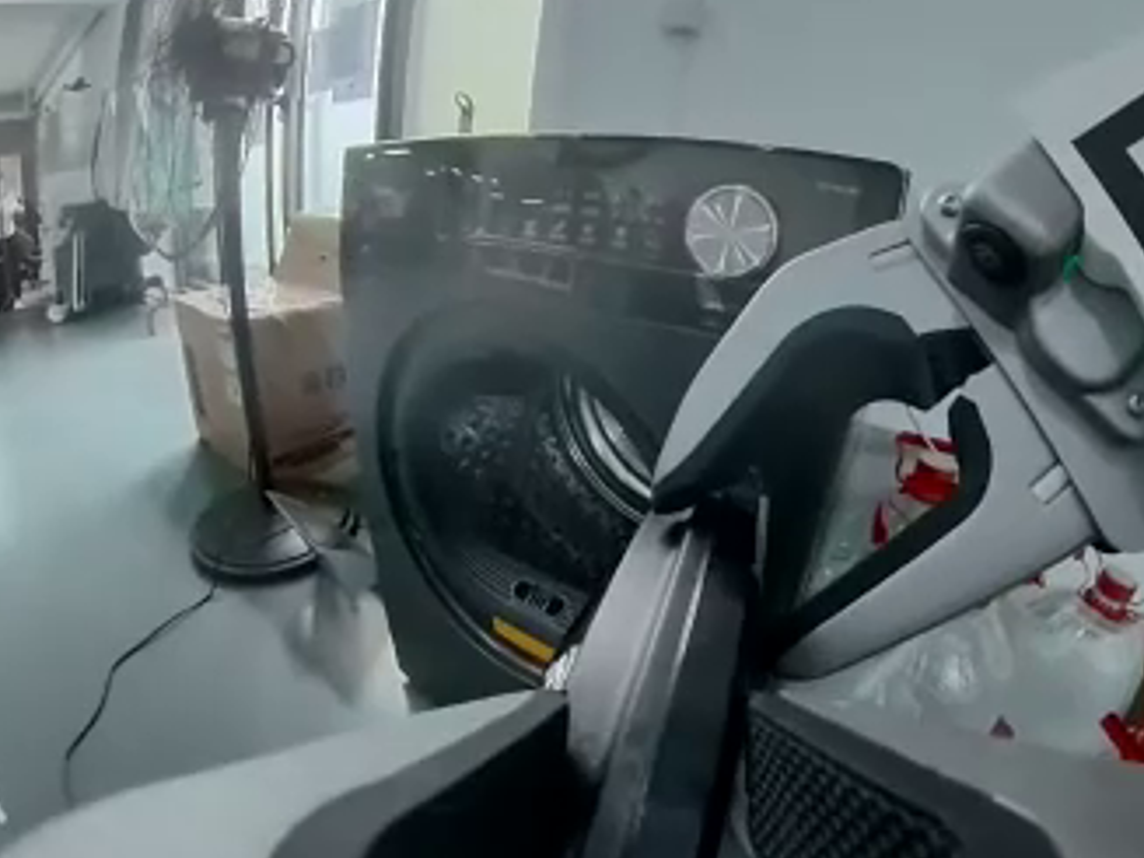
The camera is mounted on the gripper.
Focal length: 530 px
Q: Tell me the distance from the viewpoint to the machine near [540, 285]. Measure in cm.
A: 42.2
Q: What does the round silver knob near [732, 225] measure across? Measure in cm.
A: 6.4
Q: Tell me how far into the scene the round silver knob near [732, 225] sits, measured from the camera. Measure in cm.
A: 33.5
